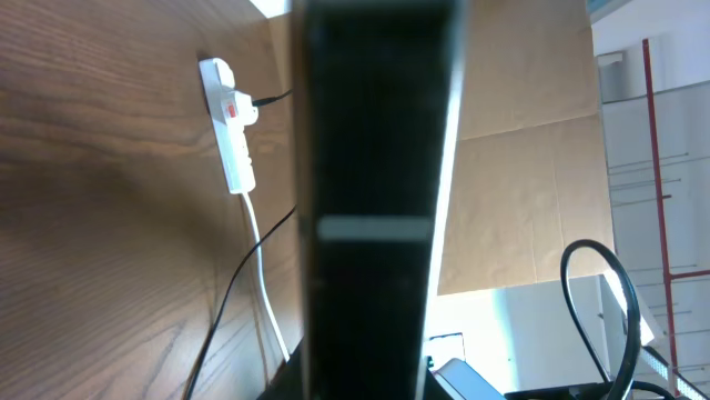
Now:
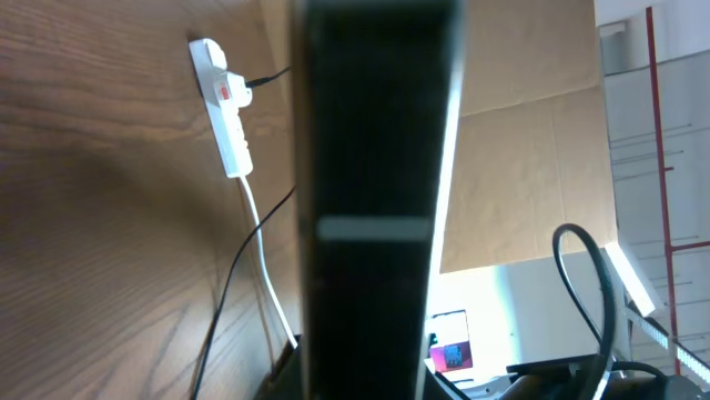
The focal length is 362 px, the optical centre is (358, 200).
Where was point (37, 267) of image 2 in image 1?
[40, 279]
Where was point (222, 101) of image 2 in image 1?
[228, 119]
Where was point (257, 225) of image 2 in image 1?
[258, 242]
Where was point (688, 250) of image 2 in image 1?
[687, 278]
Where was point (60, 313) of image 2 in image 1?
[60, 326]
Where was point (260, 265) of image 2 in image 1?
[258, 281]
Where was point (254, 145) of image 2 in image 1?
[258, 162]
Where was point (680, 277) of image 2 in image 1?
[679, 305]
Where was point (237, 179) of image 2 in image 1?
[240, 195]
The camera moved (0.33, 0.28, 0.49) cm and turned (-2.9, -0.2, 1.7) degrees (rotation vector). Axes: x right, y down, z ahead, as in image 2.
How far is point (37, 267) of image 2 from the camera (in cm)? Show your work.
In image 1: (40, 279)
Lens distortion: small
With the camera's turn undone = (40, 279) rotated by (2.9, 0.2, -1.7) degrees = (48, 269)
Parallax in x = 48 - 37 = 11 px
Pixels from centre = 48 - 358 = -310 px
Depth = (focal length · move right - pixels from centre · move ahead) / parallax = (362 · 0.33 - (-310) · 0.49) / 11 = (119.46 - (-151.9)) / 11 = 271.36 / 11 = 24.7 cm
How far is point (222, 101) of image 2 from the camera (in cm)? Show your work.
In image 1: (228, 119)
Lens distortion: small
With the camera's turn undone = (228, 119) rotated by (2.9, 0.2, -1.7) degrees = (225, 104)
Parallax in x = 225 - 222 = 3 px, too small to triangulate
Depth ≈ 52.1 cm
